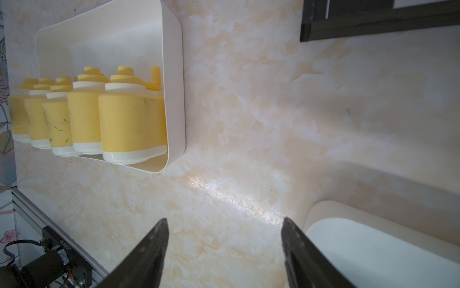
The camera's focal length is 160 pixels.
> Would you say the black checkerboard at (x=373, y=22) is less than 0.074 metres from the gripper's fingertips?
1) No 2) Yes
1
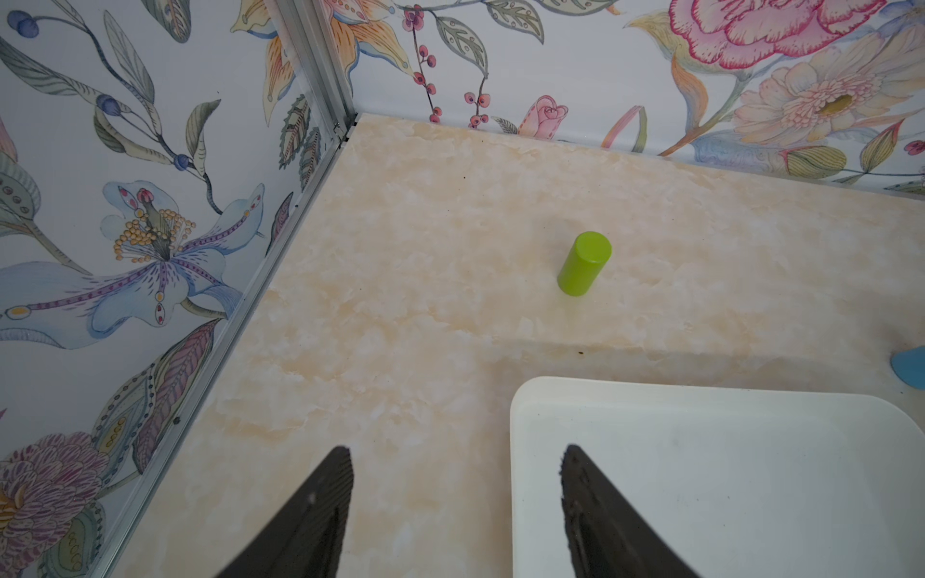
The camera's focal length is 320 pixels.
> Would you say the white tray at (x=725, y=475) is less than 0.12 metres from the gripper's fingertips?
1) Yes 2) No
2
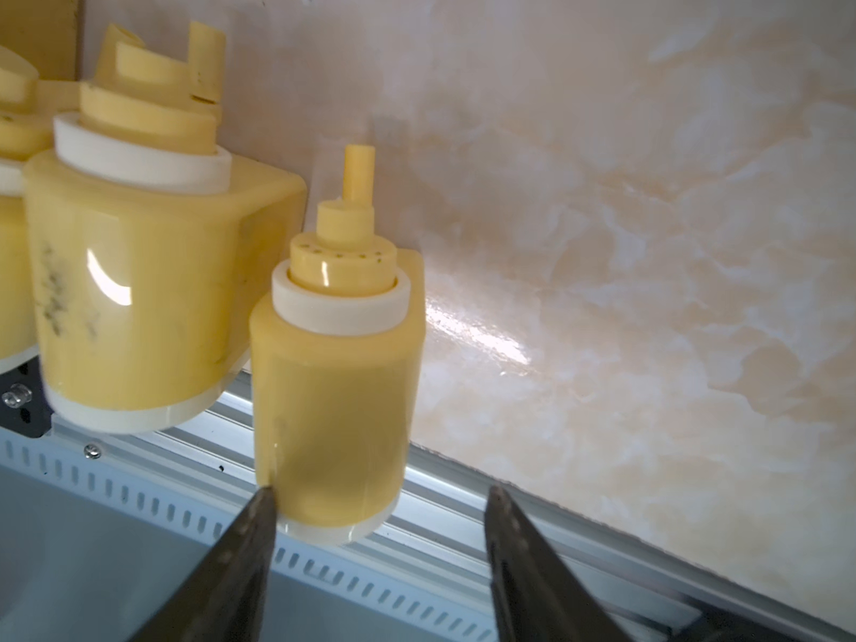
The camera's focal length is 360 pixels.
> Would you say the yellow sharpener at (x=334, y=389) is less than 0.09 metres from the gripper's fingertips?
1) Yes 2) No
1
